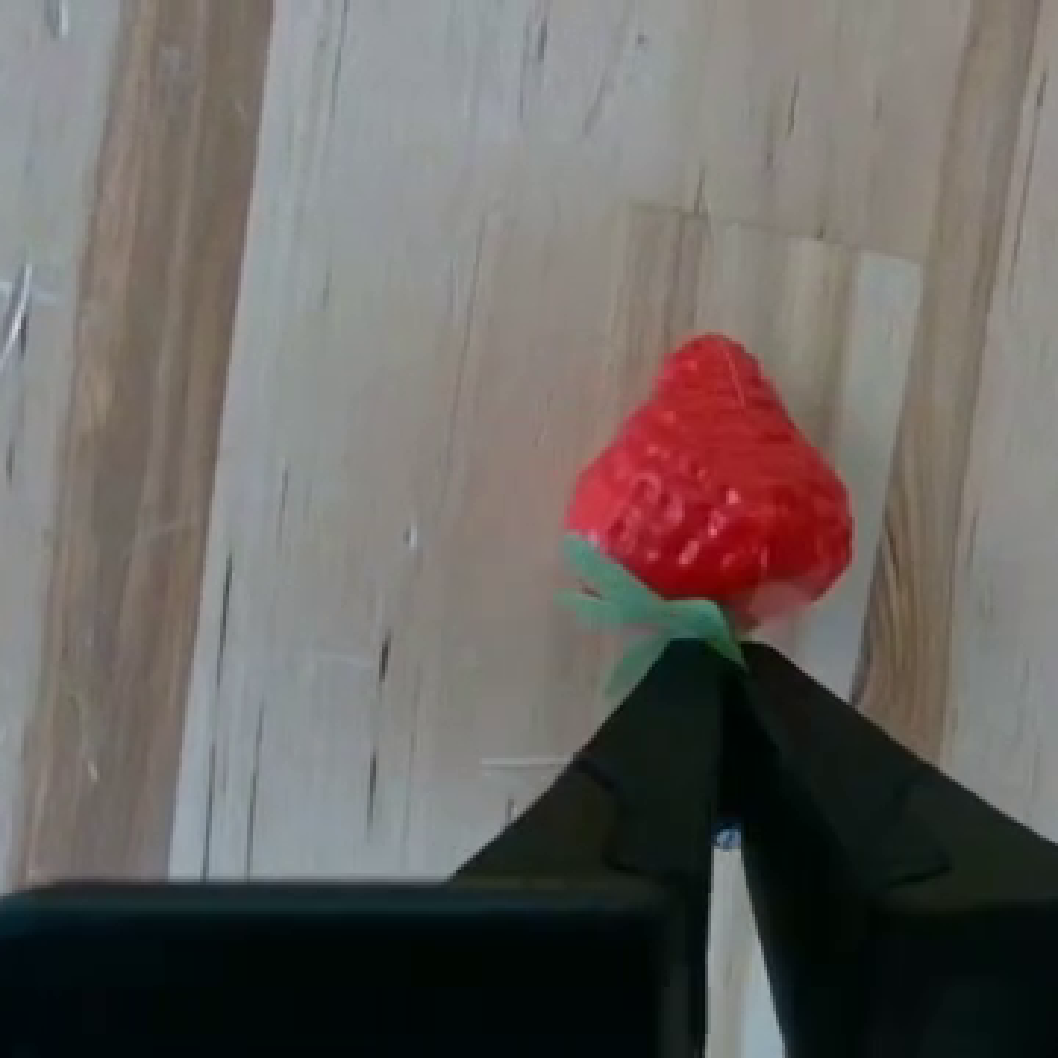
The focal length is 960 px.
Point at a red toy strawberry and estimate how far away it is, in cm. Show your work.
Pixel: (709, 483)
Edges: (621, 427), (763, 625)
Apparent span = √((763 − 621)² + (625 − 427)²) = 244 px
Real span ≈ 2.7 cm
Distance from the camera = focal length × real span ÷ apparent span = 960 × 2.7 ÷ 244 = 10.6 cm
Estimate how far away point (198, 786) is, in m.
0.120
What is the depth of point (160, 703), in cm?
11.9
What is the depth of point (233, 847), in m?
0.122
